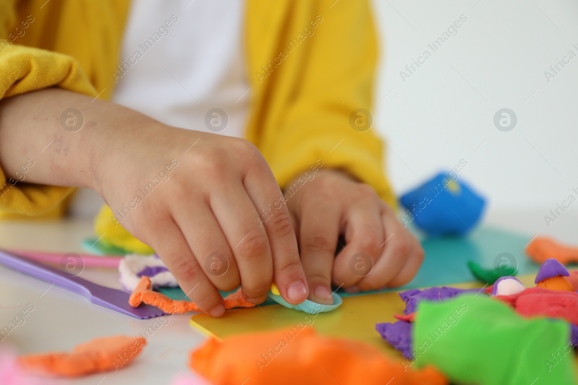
the blue play dough ball span across: 5.9 cm
spatial distance the light blue play dough disc at <309, 304> to the purple play dough at <430, 295>: 5.4 cm
the orange play dough at <177, 305> major axis length: 5.5 cm
more remote of the blue play dough ball and the light blue play dough disc: The blue play dough ball
the light blue play dough disc major axis length: 3.2 cm
